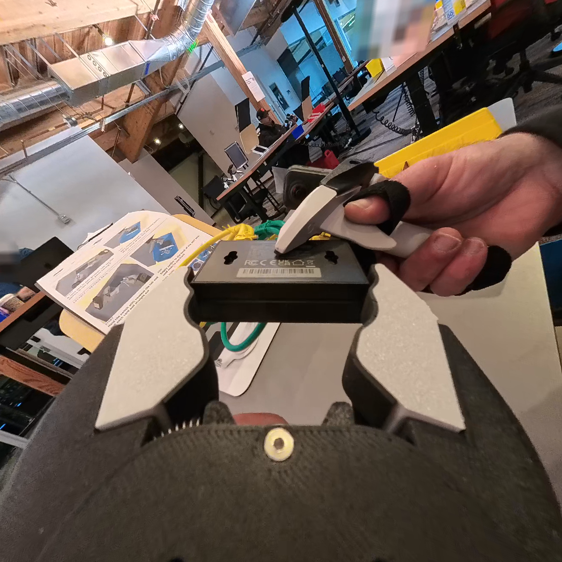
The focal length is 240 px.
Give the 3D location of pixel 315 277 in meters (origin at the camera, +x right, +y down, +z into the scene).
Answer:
(0.017, -0.002, 0.114)

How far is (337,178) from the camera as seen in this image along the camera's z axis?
15.6cm

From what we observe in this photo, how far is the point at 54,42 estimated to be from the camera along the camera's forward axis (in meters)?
2.821

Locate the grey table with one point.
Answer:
(496, 337)

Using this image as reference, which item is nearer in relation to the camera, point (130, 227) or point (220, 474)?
point (220, 474)

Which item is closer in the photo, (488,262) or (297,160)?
(488,262)

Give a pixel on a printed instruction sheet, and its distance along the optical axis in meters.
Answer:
(121,261), 0.508 meters

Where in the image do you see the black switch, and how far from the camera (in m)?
(279,273), 0.117 m

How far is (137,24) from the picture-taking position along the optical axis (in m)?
3.540

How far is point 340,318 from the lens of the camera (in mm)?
118

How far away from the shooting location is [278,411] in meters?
0.375

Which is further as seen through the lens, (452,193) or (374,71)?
(374,71)

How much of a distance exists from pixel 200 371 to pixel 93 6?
15.065 ft

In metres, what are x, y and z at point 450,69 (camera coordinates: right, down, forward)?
(1.345, -1.682, 1.876)

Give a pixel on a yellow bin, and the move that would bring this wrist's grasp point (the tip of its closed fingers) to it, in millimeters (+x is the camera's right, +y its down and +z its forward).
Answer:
(441, 142), offset (310, -257, 314)

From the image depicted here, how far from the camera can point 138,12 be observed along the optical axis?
3.032 meters

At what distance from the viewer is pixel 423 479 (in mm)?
44

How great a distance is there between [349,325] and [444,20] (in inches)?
79.46

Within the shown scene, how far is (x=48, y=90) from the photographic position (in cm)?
250.0

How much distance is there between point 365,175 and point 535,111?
239.9 cm

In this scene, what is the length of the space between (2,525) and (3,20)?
4.065 m
